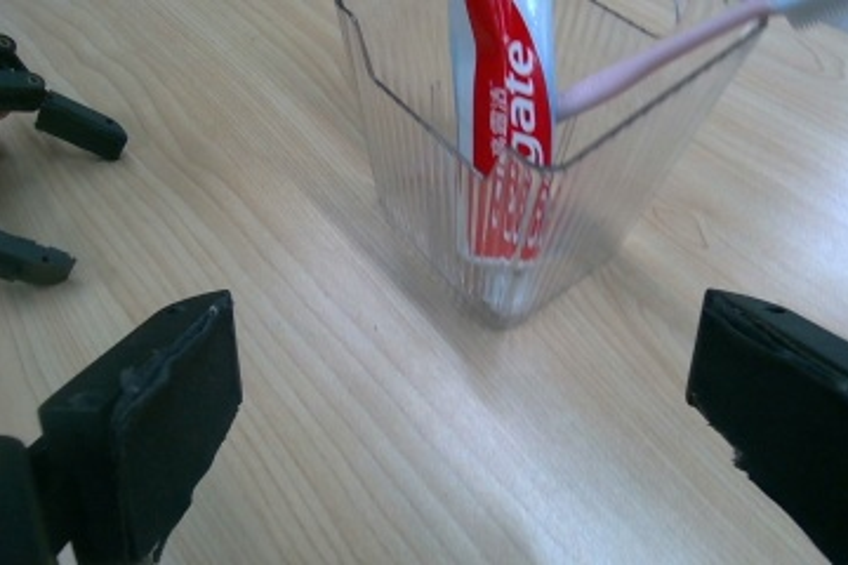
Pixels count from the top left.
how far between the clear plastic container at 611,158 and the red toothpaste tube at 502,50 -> 2.3 inches
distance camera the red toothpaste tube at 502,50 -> 7.0 inches
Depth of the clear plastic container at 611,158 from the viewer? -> 5.9 inches
